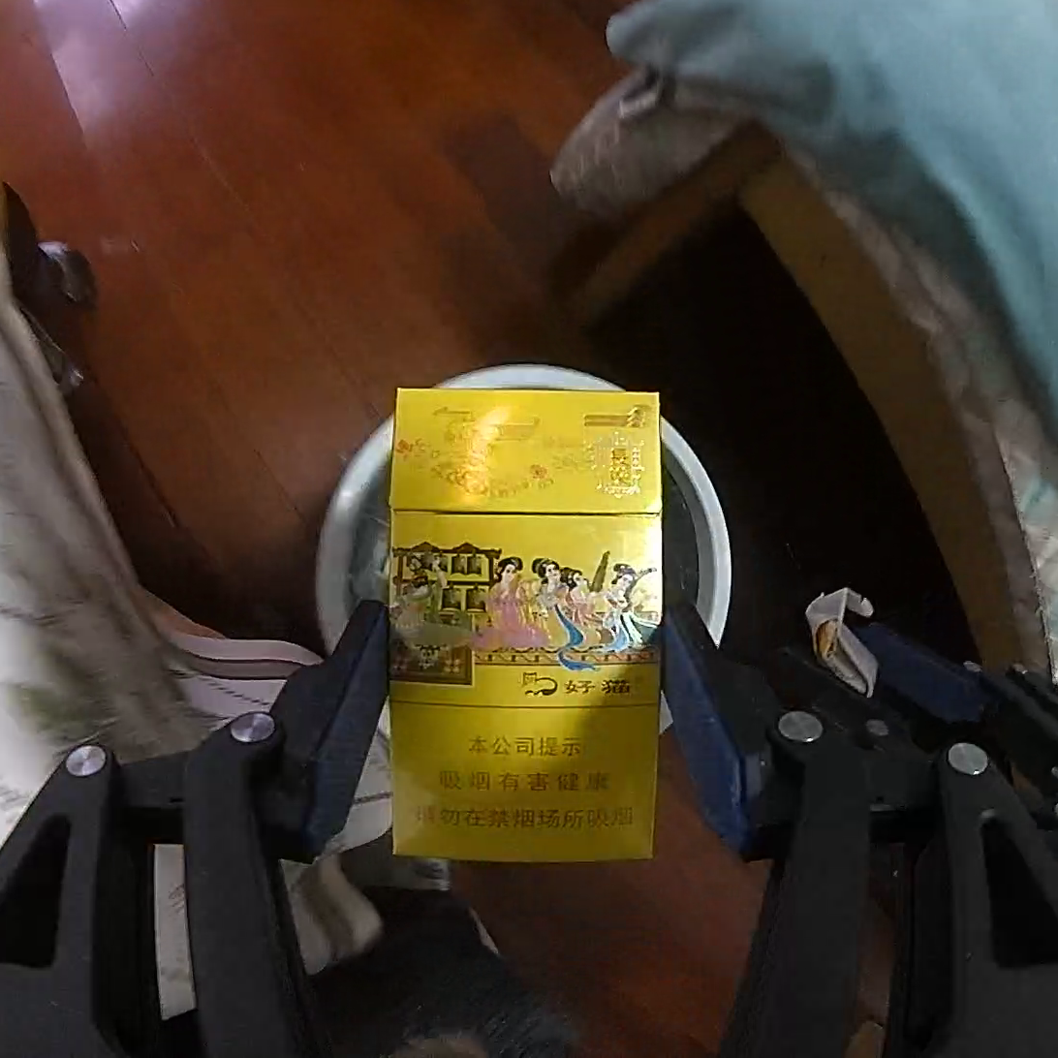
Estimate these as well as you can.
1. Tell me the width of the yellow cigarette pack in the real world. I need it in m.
0.052 meters
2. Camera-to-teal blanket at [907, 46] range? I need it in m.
I'd estimate 0.165 meters.
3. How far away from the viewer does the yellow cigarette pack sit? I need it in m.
Roughly 0.114 meters.
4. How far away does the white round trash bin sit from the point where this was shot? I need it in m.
Roughly 0.306 meters from the viewpoint.
